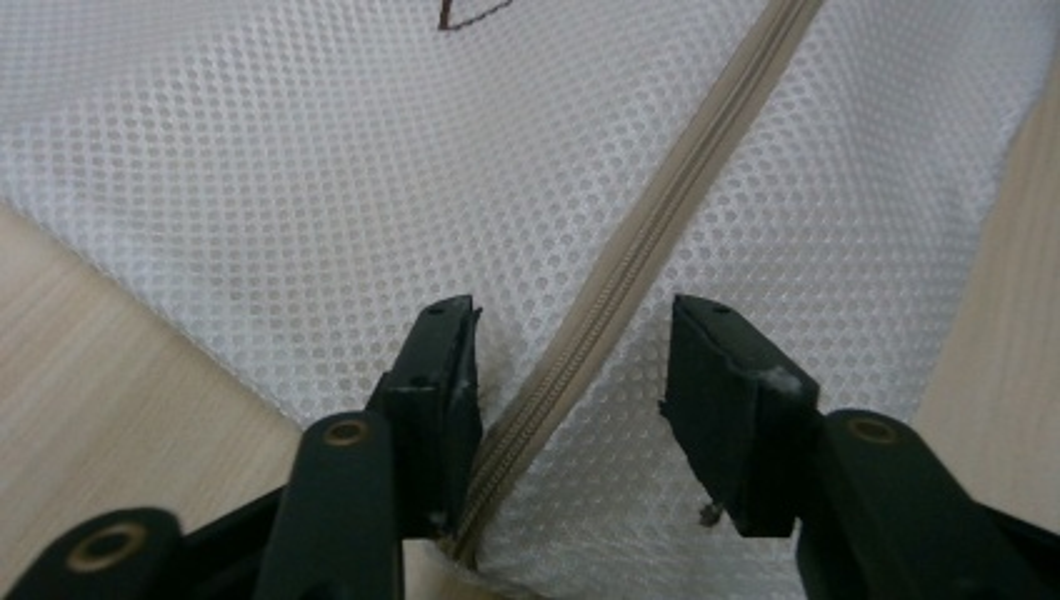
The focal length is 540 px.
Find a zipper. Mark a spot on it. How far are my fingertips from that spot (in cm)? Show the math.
Where the fingertips would meet: pixel (576, 336), depth ≈ 11.4 cm
Zipper: pixel (641, 243), depth ≈ 10.6 cm
Ahead = object depth − fingertip depth = 10.6 − 11.4 = -0.8 cm
Right of the fingertips ≈ 1.2 cm
Down from the fingertips ≈ -1.9 cm
Straight-line distance = √(ahead² + right² + down²) = √((-0.8)² + 1.2² + (-1.9)²) = 2.4 cm
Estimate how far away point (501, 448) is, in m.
0.094
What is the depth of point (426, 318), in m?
0.089
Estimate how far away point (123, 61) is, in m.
0.137
